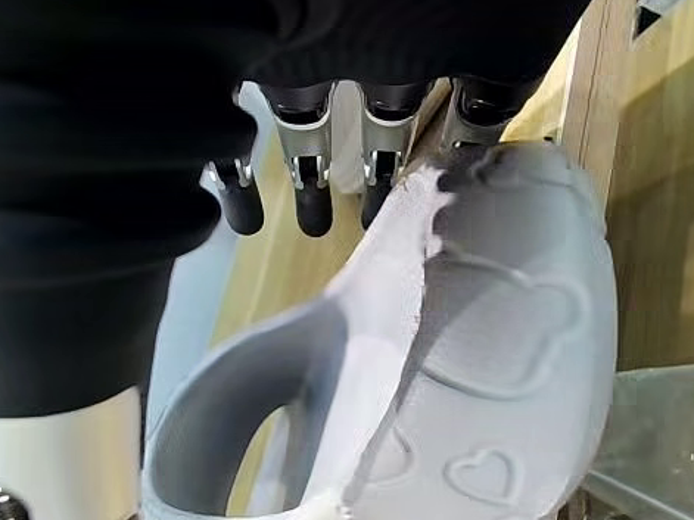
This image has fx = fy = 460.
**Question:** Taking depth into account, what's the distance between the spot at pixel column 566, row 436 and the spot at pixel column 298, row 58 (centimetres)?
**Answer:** approx. 7.6 centimeters

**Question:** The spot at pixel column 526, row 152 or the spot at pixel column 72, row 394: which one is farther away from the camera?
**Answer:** the spot at pixel column 526, row 152

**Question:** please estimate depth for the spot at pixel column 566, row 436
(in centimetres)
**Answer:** approx. 7.9 centimeters

